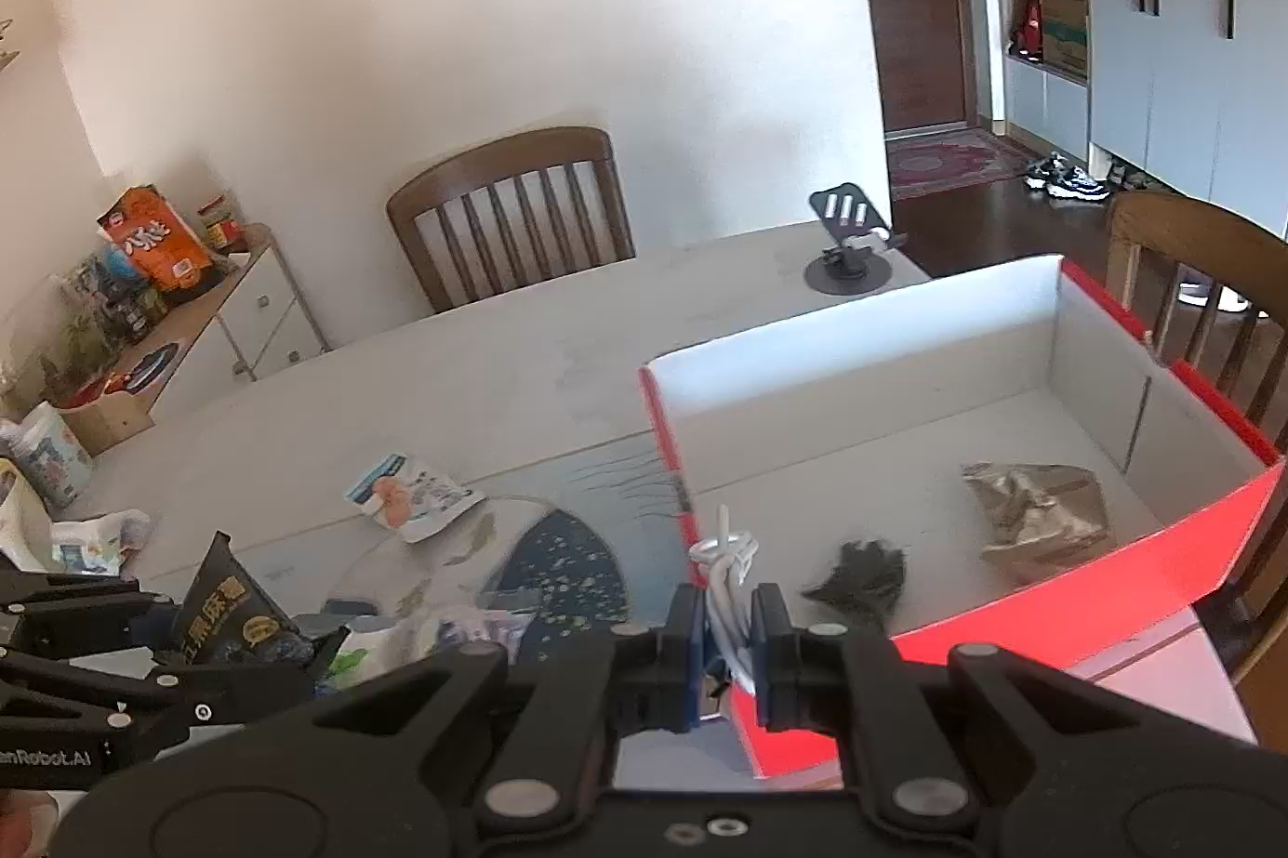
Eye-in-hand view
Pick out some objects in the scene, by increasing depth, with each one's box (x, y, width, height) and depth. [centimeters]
- crumpled gold wrapper: [962, 463, 155, 122], 33.2 cm
- crumpled black plastic: [803, 541, 103, 90], 34.8 cm
- white snack packet: [327, 604, 209, 86], 35.9 cm
- cardboard box: [642, 257, 640, 519], 44.3 cm
- white snack packet: [345, 454, 140, 90], 48.4 cm
- black phone stand: [804, 183, 101, 114], 58.7 cm
- wooden chair: [387, 127, 247, 184], 126.7 cm

